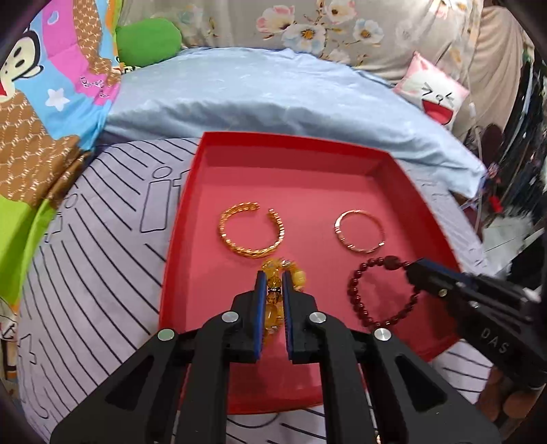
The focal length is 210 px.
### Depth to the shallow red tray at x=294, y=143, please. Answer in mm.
The depth is 231 mm.

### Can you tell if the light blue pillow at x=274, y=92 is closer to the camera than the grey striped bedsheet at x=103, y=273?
no

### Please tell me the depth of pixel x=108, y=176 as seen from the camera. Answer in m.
Close to 0.215 m.

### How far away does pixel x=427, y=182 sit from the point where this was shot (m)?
0.316 m, roughly.

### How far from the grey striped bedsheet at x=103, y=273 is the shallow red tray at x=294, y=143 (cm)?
Roughly 24.3 cm in a straight line.

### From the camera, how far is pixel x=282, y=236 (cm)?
The camera is 18.5 cm from pixel x=282, y=236.

